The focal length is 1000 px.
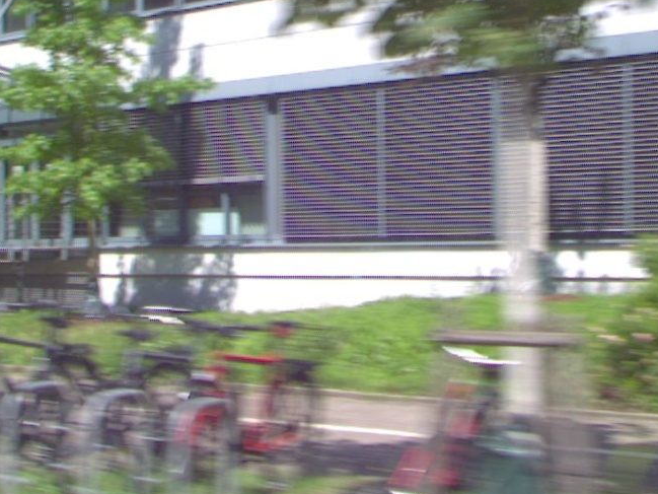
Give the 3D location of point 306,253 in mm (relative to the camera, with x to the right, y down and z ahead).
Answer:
(-387, 104, 17360)

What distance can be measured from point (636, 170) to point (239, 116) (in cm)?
727

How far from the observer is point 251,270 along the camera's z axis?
18005mm

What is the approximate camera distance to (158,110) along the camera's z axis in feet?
52.5

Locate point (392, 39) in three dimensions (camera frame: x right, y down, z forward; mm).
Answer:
(342, -1080, 5364)

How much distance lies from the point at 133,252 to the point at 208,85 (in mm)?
4314

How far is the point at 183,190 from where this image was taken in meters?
18.9

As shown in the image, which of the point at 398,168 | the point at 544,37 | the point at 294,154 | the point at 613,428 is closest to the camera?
the point at 544,37

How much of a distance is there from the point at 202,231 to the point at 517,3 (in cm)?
1466

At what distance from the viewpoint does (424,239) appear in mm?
16350

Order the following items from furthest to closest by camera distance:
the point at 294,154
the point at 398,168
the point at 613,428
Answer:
the point at 294,154 → the point at 398,168 → the point at 613,428

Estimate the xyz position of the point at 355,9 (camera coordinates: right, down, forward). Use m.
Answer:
(0.14, -1.16, 5.06)

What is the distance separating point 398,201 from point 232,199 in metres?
3.69

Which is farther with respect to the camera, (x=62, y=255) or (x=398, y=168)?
(x=62, y=255)

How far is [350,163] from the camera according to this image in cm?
1721

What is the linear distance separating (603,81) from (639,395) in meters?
7.43

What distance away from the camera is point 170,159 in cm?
1716

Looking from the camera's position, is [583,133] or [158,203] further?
[158,203]

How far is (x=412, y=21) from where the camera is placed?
198 inches

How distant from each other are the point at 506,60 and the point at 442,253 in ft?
38.1

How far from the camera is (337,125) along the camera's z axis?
56.8 ft

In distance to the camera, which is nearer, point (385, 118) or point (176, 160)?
point (385, 118)

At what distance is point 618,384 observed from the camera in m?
8.67
